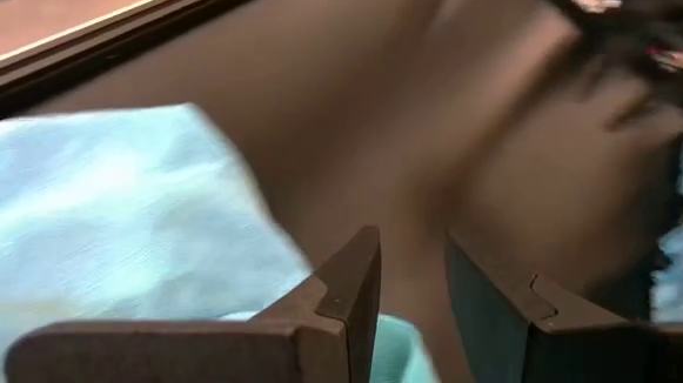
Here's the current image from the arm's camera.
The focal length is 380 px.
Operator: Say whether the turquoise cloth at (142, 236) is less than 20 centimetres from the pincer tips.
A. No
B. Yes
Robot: B.
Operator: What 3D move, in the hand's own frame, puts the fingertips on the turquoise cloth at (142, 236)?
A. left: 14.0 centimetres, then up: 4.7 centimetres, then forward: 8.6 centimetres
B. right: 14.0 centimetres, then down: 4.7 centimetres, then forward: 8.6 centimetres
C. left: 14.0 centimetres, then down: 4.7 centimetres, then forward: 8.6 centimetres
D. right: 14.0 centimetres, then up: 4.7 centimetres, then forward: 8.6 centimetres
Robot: C.
